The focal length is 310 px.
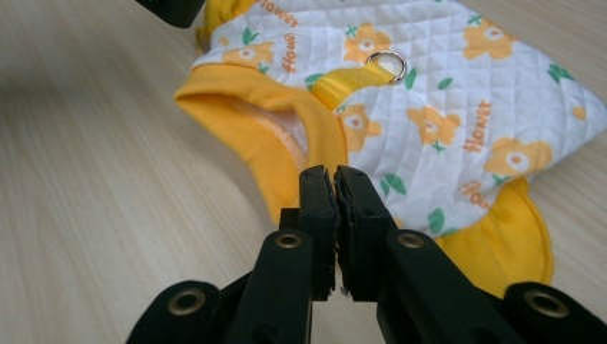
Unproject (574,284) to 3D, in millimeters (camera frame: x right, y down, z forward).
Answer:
(128, 52, 145)

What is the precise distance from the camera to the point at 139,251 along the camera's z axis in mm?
167

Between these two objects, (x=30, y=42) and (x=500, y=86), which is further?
(x=30, y=42)

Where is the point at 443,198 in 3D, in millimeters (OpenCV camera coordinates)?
(64, 12, 141)

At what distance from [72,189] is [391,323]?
0.201m

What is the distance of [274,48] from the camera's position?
0.185 meters

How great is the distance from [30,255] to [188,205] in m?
0.090

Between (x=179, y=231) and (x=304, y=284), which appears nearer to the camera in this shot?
(x=304, y=284)

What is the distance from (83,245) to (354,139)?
0.158 meters

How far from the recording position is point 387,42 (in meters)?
0.189

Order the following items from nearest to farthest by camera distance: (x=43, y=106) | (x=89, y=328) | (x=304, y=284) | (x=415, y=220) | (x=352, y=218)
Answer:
(x=304, y=284) → (x=352, y=218) → (x=415, y=220) → (x=89, y=328) → (x=43, y=106)

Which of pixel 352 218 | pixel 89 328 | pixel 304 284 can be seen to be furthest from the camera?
pixel 89 328

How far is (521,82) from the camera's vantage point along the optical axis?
15.4cm

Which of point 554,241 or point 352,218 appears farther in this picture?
point 554,241

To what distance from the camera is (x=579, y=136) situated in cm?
14.1

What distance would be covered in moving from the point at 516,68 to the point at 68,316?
0.260 meters

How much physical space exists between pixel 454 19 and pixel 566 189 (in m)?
0.113

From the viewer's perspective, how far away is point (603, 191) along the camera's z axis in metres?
0.163

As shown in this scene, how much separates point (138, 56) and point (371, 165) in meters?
0.200

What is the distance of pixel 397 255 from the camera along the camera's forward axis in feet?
0.204

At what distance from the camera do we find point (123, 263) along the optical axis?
0.541ft

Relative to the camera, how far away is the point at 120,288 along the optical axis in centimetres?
15.9

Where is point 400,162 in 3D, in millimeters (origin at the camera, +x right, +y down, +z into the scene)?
(47, -5, 150)
